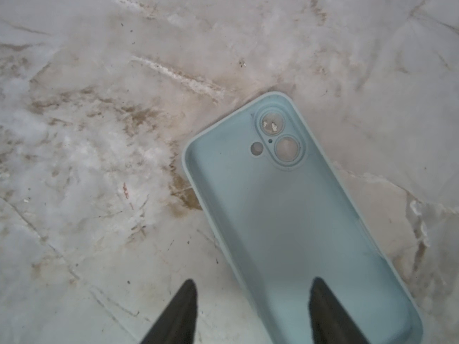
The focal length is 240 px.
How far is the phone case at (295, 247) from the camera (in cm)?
13.7
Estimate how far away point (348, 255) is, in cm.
13.5
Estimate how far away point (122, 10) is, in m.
0.17
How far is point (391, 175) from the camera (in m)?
0.14
